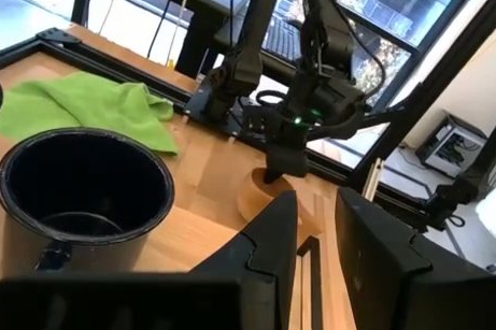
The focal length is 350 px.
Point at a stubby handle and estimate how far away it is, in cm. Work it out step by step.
Location: (55, 257)
Endpoints: (42, 252), (65, 264)
Span in the image = sqrt((65 - 42)^2 + (264 - 252)^2) = 26 px
Physical span: about 1.4 cm
Depth = focal length * physical span / span in the image = 350 * 1.4 / 26 = 18.8 cm
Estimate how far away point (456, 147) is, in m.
3.586
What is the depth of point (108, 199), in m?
0.290
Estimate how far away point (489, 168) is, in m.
0.803
